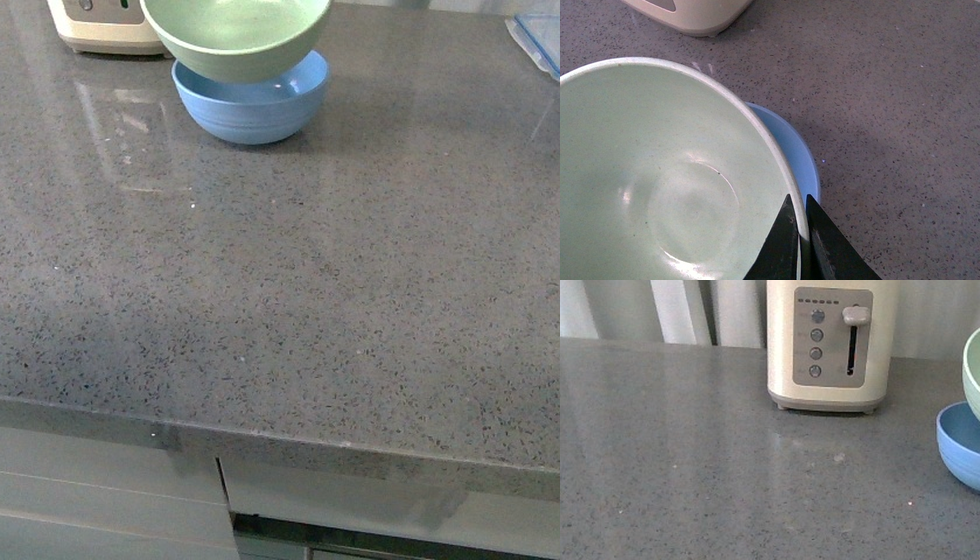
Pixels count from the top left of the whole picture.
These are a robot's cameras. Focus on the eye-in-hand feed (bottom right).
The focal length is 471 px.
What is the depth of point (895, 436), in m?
0.548
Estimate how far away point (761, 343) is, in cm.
81.2
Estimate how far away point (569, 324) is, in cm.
80.3
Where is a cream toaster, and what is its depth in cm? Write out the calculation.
Position in the image: (831, 324)
Endpoints: (767, 321), (894, 326)
Apparent size = √((894 − 767)² + (326 − 321)²) = 127 px
True size ≈ 14.4 cm
Distance = focal length × true size ÷ apparent size = 471 × 14.4 ÷ 127 = 53.4 cm
